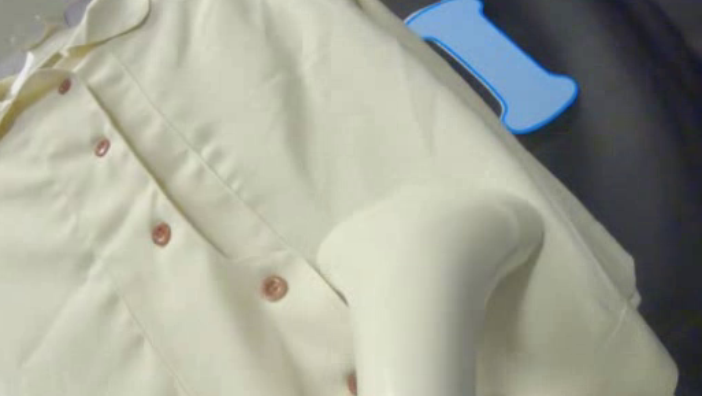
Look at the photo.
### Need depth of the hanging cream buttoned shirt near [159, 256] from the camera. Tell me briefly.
It's about 24 cm away.

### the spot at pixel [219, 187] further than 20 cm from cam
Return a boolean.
true

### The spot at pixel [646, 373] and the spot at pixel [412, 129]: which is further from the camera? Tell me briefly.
The spot at pixel [412, 129] is the more distant one.

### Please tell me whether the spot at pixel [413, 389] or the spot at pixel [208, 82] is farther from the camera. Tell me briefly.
The spot at pixel [208, 82], I'd say.

